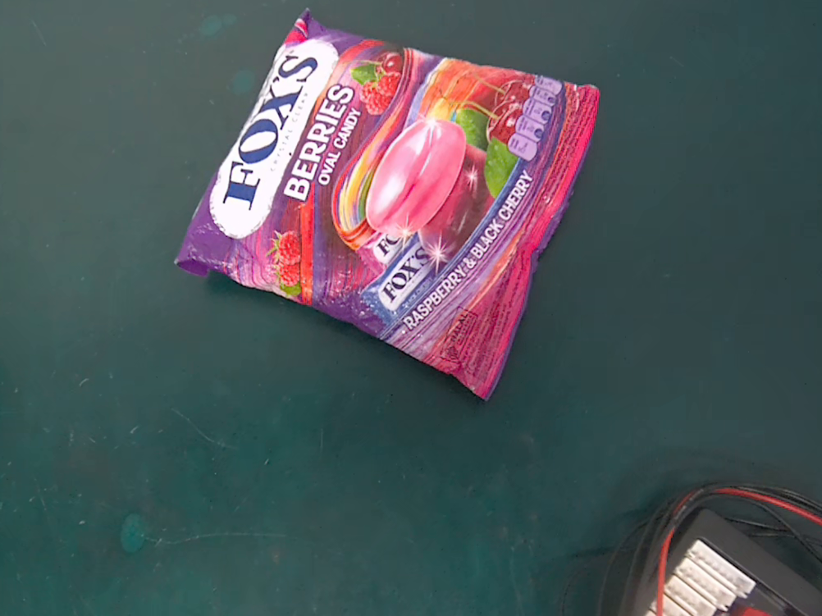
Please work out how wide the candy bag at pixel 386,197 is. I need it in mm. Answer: Looks like 141 millimetres.
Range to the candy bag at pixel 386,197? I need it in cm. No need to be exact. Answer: Approximately 23 centimetres.
